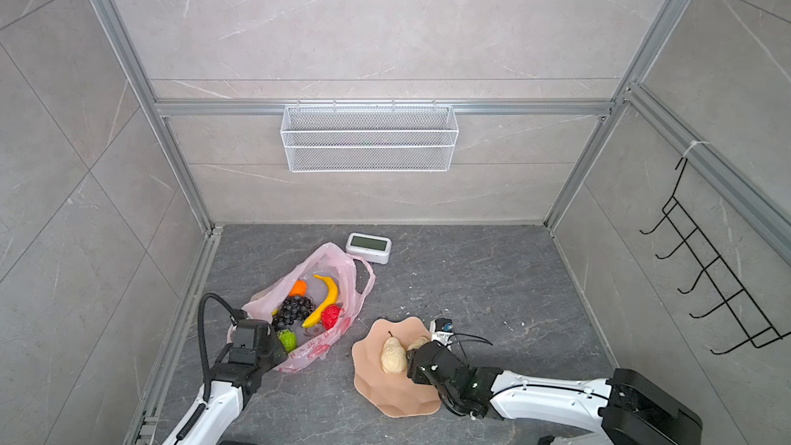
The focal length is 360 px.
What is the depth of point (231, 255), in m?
1.156
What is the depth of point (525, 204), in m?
1.216
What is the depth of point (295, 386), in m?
0.880
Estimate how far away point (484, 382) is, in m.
0.629
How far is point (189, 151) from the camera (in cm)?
105.7
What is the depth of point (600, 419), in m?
0.458
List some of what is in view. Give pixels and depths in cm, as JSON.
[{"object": "orange fake orange", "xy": [299, 289], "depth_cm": 100.6}, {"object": "pink plastic shopping bag", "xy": [352, 279], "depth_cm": 94.9}, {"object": "red fake fruit", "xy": [329, 314], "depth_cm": 93.3}, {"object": "green fake apple", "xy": [288, 338], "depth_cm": 89.5}, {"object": "black fake grapes", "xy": [293, 309], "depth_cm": 96.0}, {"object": "white wire mesh basket", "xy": [336, 142], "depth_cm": 102.6}]
